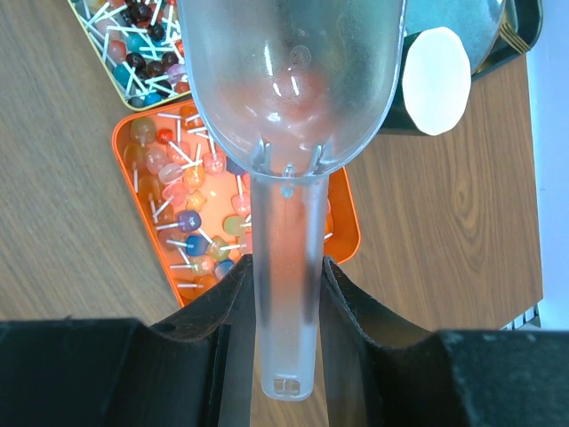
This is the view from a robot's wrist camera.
Q: Estimate depth: the candies at column 191, row 204. Answer in centimetres. Digits only.
A: 33.0
Q: Please determine how far apart the candies at column 191, row 204 and the orange tray at column 346, row 222 are. Answer in centimetres. Digits only.
A: 15.7
Q: Are the camera and the orange tray at column 346, row 222 separated by more than 10 cm?
A: Yes
Q: Need to know the nearer one: the spot at pixel column 168, row 219 or the scoop at column 290, row 80.
A: scoop at column 290, row 80
